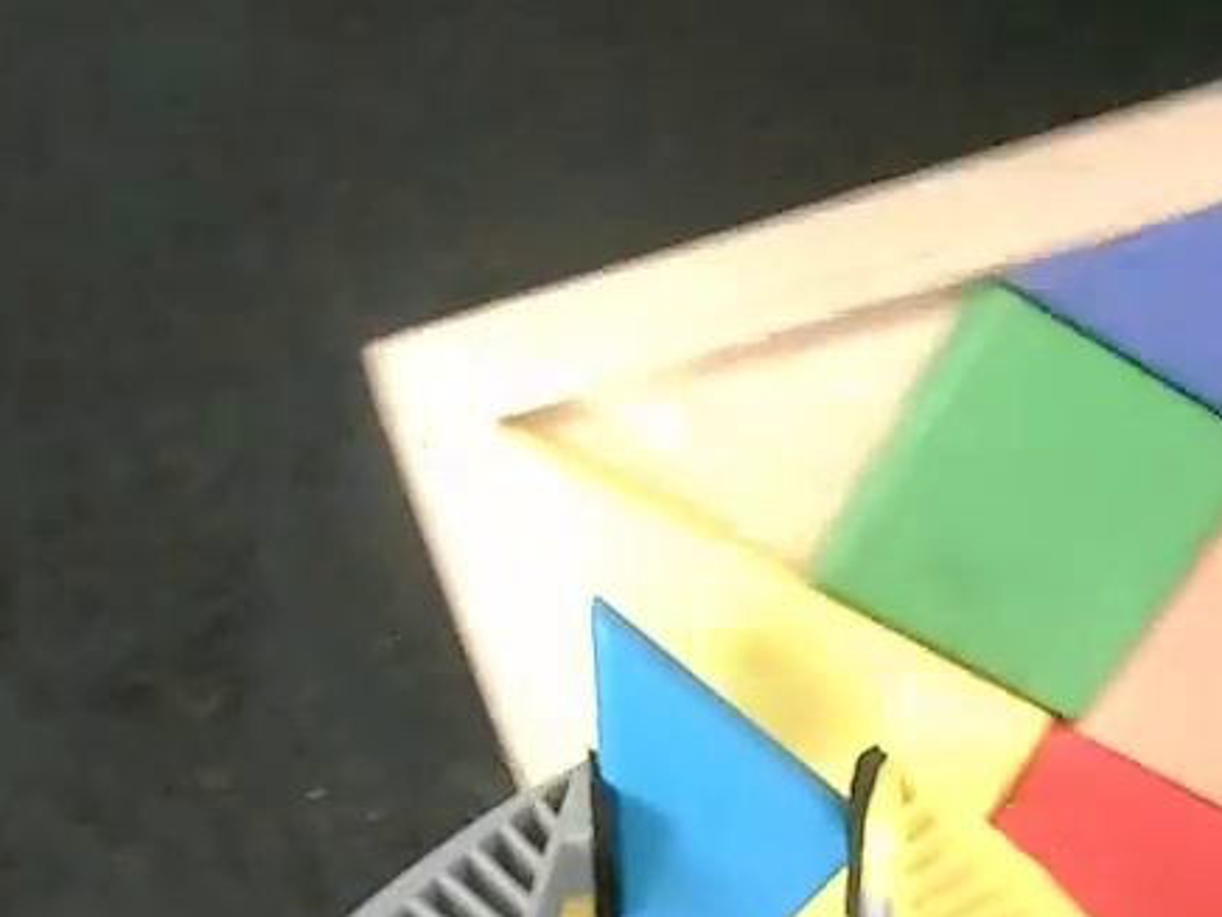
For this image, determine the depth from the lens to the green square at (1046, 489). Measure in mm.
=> From where the picture was taken, the green square at (1046, 489) is about 136 mm away.
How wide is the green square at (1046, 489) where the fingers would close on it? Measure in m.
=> The real-world width of the green square at (1046, 489) is close to 0.035 m.
